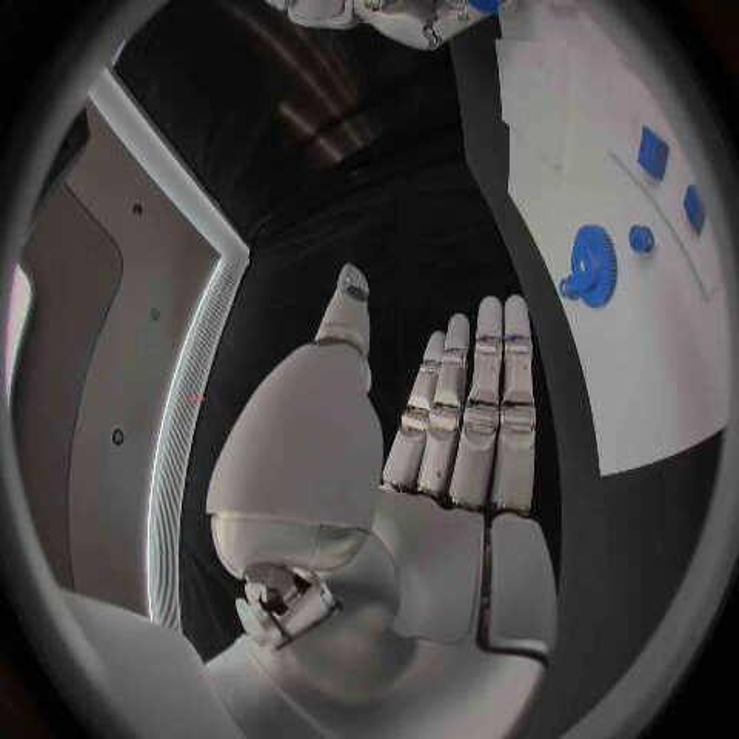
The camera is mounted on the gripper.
Query: How far away does the surface at (476,262) sit from the point where this was shot?
A. 352 cm
B. 162 cm
C. 765 cm
D. 74 cm
Result: D
Query: Quick one: depth of the surface at (433,264)?
A. 268 cm
B. 82 cm
C. 149 cm
Result: B
Query: Looking at this photo, is the surface at (413,365) or the surface at (453,224) farther from where the picture was taken?
A. the surface at (453,224)
B. the surface at (413,365)
Result: A
Query: The surface at (202,354) or the surface at (236,248), which one's closer?
A. the surface at (236,248)
B. the surface at (202,354)
Result: B
Query: Measure how far the surface at (345,213) and the surface at (202,354) are from each other.
A. 129 cm
B. 63 cm
Result: A
Query: Find the real distance, not the image one, between the surface at (453,224) and the surface at (413,365).
A. 115 cm
B. 407 cm
C. 216 cm
D. 61 cm
Result: D
Query: distance from camera to the surface at (345,213)?
A. 73 cm
B. 121 cm
Result: B
